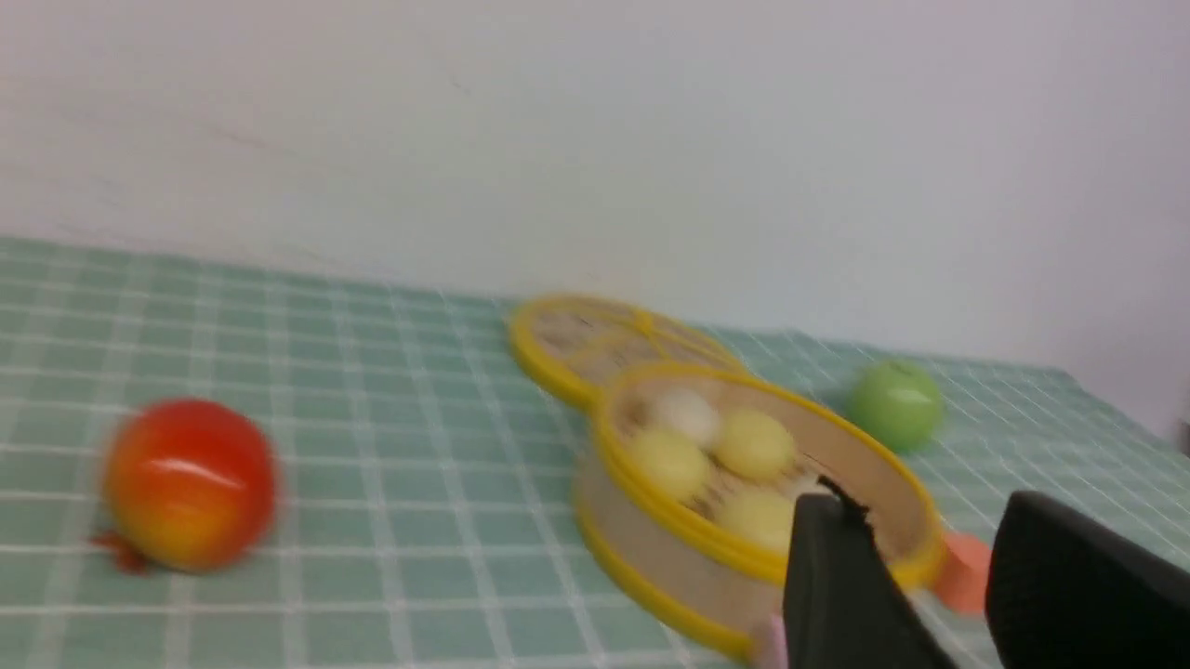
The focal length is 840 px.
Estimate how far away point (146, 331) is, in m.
0.571
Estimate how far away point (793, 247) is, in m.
0.897
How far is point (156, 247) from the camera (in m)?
0.685
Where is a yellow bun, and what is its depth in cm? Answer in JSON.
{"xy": [754, 449], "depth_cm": 58.0}
